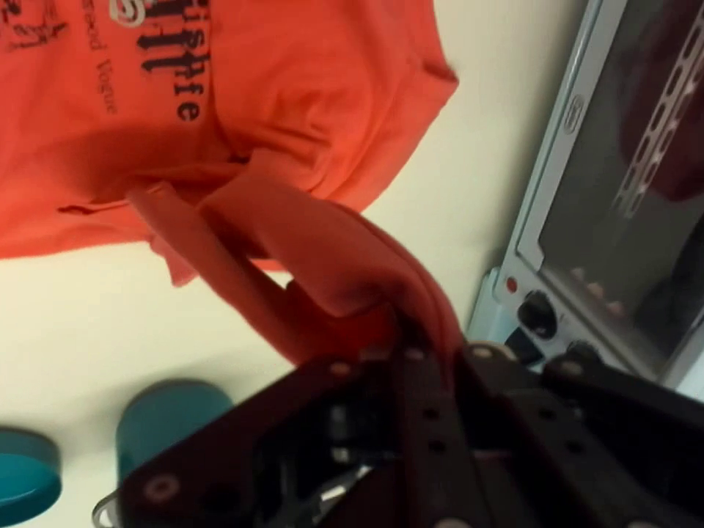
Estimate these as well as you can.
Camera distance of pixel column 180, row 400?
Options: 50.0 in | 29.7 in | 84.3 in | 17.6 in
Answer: 17.6 in
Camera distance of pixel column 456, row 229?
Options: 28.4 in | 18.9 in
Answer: 18.9 in
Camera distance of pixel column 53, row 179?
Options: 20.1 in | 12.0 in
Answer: 12.0 in
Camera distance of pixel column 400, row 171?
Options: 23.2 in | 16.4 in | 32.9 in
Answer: 16.4 in
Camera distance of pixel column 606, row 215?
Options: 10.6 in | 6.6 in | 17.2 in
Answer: 17.2 in
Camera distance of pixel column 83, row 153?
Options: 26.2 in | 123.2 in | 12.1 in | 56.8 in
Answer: 12.1 in
